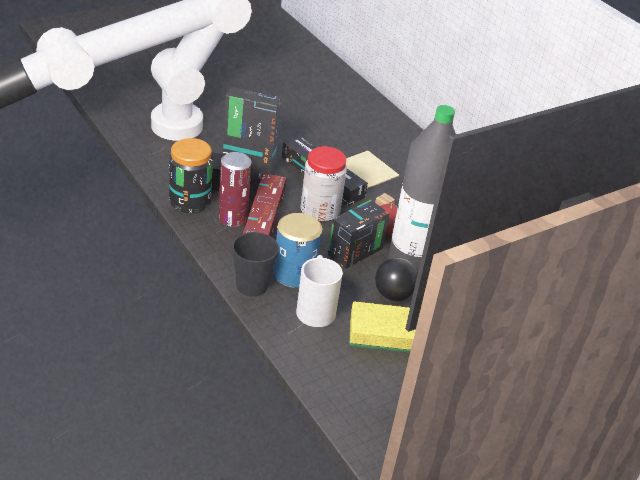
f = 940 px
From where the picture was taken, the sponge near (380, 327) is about 1.50m away.
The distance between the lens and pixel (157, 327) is 2.53m.
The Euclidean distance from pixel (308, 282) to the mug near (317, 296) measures 0.03m.
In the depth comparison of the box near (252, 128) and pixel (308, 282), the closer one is pixel (308, 282).
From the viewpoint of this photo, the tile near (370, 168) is 1.89m away.
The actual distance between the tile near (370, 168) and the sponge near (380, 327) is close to 0.48m.
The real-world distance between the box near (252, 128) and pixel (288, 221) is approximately 0.27m.
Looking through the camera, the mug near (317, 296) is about 1.49m away.
